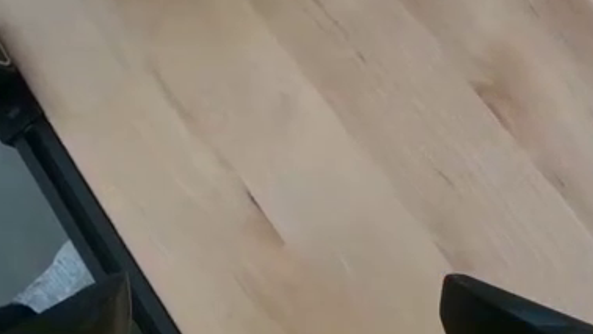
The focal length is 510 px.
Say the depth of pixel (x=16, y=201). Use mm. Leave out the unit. 1076
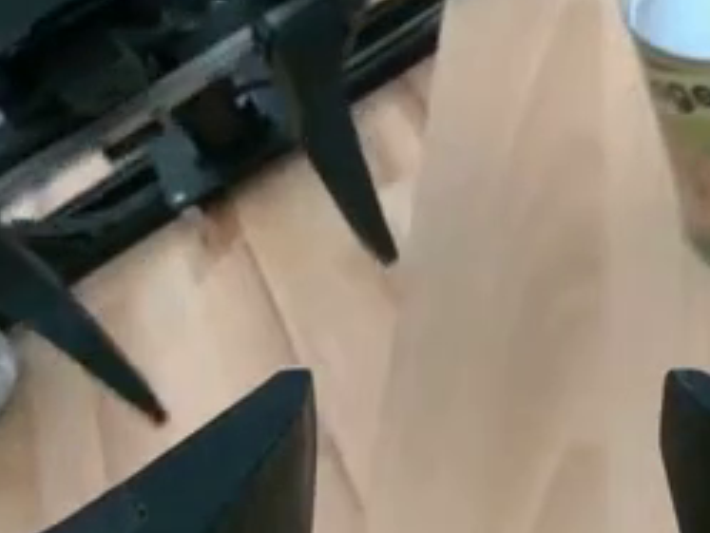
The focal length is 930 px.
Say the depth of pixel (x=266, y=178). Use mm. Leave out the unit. 688
